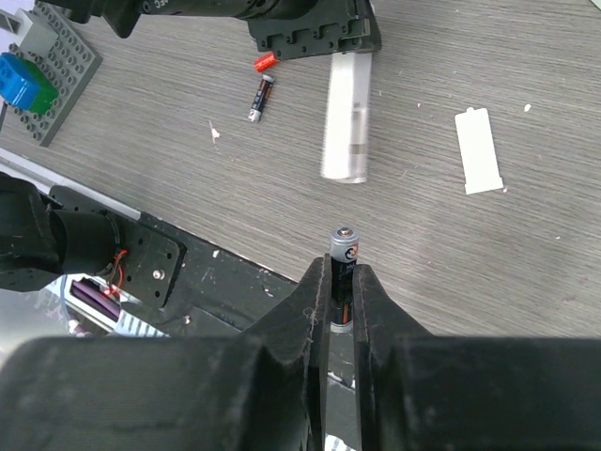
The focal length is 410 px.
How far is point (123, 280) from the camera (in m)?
0.413
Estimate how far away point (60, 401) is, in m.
0.031
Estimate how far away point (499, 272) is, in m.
0.298
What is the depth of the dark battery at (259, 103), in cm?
36.8
